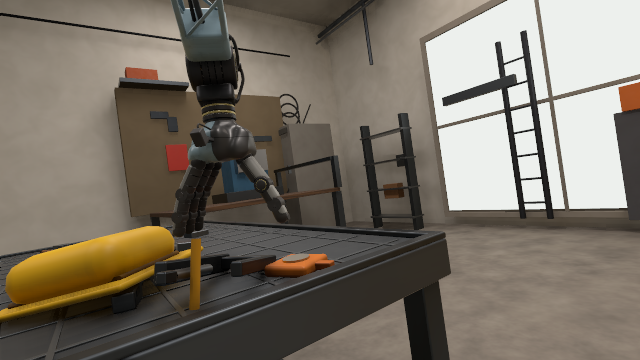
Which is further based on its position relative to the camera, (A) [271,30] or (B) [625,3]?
(A) [271,30]

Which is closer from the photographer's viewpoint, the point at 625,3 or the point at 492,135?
the point at 625,3

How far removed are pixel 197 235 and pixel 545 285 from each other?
94.71 inches

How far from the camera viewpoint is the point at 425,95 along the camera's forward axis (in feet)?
17.48

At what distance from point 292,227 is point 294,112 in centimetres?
559.3

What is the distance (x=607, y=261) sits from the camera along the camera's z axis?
2571 mm

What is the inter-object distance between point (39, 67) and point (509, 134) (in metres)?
6.27

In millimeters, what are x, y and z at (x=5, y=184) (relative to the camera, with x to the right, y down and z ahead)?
(-3924, 56, 3922)

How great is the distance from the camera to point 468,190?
4709 mm

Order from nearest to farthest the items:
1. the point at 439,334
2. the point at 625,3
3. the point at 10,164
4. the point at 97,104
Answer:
the point at 439,334 < the point at 625,3 < the point at 10,164 < the point at 97,104

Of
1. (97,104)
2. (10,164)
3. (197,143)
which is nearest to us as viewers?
(197,143)

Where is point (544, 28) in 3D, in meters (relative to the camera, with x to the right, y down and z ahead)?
(2.673, -1.804, 3.743)

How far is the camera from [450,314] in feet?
6.67

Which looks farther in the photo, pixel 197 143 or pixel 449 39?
pixel 449 39

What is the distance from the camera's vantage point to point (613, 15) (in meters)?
3.26

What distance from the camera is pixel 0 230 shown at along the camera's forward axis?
3.86m

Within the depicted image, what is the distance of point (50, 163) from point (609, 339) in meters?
5.76

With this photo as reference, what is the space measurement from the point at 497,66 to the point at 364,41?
2869 millimetres

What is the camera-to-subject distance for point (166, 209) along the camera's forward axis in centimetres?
468.2

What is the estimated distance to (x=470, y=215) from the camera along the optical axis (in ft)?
15.40

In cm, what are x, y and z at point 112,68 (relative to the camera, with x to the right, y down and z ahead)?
(-310.3, -166.7, 470.1)

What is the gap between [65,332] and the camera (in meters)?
0.44

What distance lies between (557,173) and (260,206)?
14.870ft
